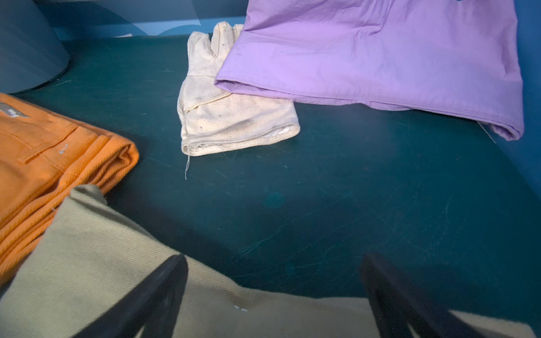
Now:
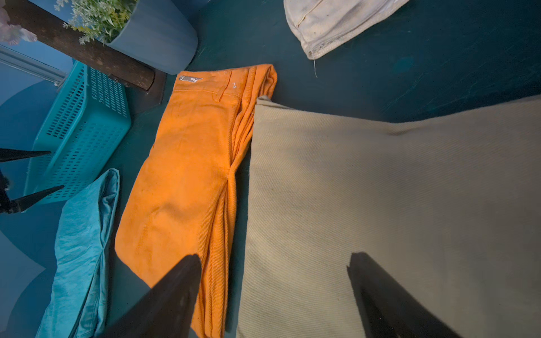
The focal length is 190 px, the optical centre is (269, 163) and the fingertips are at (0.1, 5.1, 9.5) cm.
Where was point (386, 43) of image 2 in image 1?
[264, 169]
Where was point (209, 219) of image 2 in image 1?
out of view
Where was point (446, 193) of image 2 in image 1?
out of view
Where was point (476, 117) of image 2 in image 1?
[315, 308]
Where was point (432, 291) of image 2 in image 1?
out of view
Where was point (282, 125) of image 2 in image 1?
[91, 246]
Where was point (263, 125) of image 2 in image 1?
[57, 237]
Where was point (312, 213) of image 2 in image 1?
out of view
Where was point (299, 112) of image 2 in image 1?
[128, 231]
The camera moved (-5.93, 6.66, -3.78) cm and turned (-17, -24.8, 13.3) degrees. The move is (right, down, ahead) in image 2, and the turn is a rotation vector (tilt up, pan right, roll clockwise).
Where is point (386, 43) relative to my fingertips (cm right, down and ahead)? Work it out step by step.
Same point in image 1: (264, 169)
Lens distortion: small, but non-square pixels can throw off triangulation
Estimated depth: about 21.1 cm
Right of the camera: about 13.0 cm
Down from the camera: about -12.5 cm
Offset = (right, down, depth) - fingertips = (13.0, -12.5, 21.1) - (0.1, 5.1, 9.5) = (12.9, -17.6, 11.6) cm
Between the fingers? no
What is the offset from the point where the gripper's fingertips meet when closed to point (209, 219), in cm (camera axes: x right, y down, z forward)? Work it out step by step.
Same point in image 1: out of view, so can't triangulate
Estimated depth: about 23.2 cm
Right of the camera: about -7.3 cm
Down from the camera: about 6.4 cm
Offset = (right, down, depth) - fingertips = (-7.3, 6.4, 23.2) - (0.1, 5.1, 9.5) = (-7.4, 1.3, 13.7) cm
Between the fingers? no
